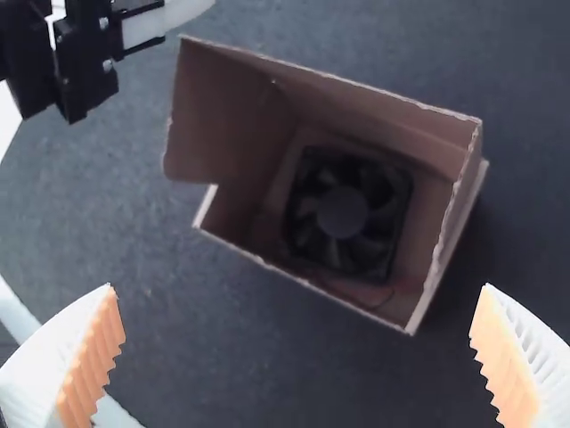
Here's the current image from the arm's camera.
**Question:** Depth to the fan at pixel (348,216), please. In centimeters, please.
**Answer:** Estimated at 38.2 centimeters.

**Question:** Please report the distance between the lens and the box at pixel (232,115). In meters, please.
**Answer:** About 0.327 meters from the camera.

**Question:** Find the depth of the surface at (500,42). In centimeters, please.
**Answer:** Roughly 40.4 centimeters.

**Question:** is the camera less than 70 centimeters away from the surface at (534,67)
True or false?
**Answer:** True.

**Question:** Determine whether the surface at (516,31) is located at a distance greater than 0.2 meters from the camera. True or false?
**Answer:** True.

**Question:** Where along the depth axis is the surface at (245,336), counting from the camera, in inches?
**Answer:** About 16.5 inches.

